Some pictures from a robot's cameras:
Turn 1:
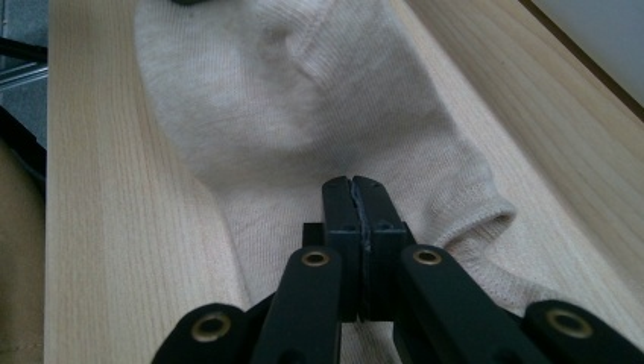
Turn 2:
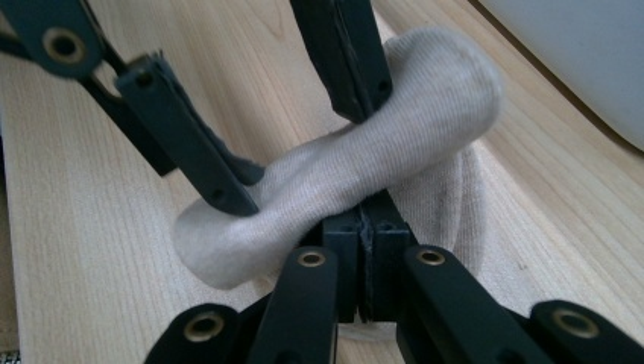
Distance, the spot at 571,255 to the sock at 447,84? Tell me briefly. Looks like 0.088 m.
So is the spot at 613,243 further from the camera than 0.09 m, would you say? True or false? True
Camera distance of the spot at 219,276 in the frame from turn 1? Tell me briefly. It's 0.110 m away.
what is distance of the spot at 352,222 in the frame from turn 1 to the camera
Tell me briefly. Looks like 0.073 m.
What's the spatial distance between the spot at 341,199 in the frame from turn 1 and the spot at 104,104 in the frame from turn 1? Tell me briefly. 0.127 m or so.
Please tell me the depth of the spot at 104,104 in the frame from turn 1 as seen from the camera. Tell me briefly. 0.146 m or so.
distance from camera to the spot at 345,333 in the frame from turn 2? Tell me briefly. The spot at 345,333 in the frame from turn 2 sits about 0.096 m away.
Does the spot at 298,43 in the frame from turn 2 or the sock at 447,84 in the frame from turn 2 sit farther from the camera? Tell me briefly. Probably the spot at 298,43 in the frame from turn 2.
